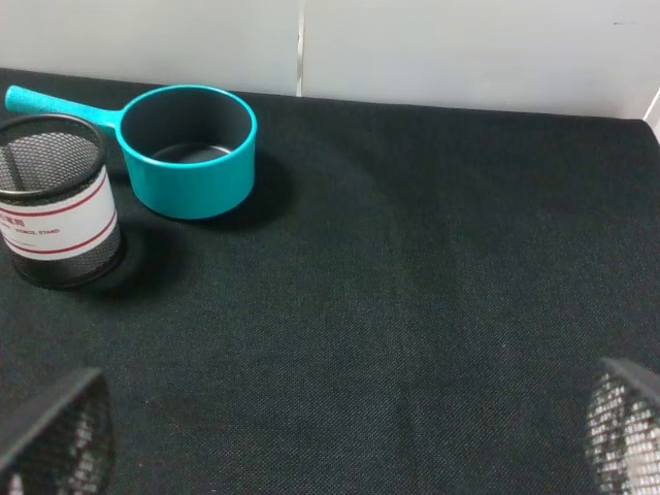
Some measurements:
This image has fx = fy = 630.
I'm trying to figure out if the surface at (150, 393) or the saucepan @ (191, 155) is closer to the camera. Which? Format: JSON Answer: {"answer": "surface at (150, 393)"}
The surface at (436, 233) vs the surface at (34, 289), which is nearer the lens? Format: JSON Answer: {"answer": "surface at (34, 289)"}
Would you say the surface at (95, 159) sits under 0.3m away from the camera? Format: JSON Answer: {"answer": false}
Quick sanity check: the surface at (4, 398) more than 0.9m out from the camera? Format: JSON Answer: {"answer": false}
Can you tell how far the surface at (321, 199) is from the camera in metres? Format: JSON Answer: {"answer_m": 0.55}
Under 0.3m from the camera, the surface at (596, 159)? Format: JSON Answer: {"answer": false}
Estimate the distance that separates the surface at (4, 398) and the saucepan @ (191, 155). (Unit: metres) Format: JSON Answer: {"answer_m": 0.26}
